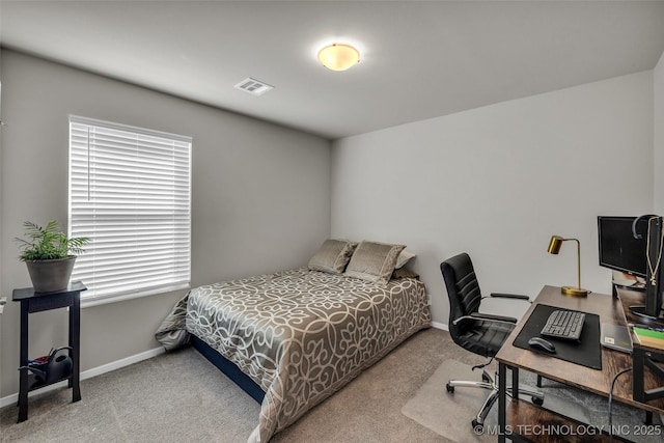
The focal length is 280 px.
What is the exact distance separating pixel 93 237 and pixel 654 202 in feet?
14.4

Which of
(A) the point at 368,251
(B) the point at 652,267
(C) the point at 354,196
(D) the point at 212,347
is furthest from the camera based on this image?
(C) the point at 354,196

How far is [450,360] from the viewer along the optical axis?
102 inches

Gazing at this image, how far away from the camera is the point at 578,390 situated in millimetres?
2148

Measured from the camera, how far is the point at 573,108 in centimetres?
248

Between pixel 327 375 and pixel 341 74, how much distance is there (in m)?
2.28

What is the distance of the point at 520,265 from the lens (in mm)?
2766

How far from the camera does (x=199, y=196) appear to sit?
2941 mm

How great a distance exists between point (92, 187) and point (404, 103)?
2875mm

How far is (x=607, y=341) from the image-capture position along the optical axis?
1.34 meters

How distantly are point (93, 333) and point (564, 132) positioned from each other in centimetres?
438

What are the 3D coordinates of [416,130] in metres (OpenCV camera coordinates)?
(1.02, -1.10, 3.44)

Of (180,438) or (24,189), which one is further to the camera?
(24,189)

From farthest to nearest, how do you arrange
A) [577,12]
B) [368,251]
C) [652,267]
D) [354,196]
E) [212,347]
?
[354,196]
[368,251]
[212,347]
[577,12]
[652,267]

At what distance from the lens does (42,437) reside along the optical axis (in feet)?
5.63

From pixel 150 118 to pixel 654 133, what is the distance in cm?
414

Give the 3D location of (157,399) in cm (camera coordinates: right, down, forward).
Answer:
(-127, 129, 206)

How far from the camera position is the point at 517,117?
2752 millimetres

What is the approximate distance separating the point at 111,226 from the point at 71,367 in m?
1.07

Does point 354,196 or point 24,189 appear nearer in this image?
point 24,189

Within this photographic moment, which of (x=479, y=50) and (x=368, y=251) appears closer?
(x=479, y=50)

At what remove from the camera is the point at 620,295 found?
169 cm

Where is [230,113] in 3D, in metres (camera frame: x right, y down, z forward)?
(-1.13, -1.21, 3.18)
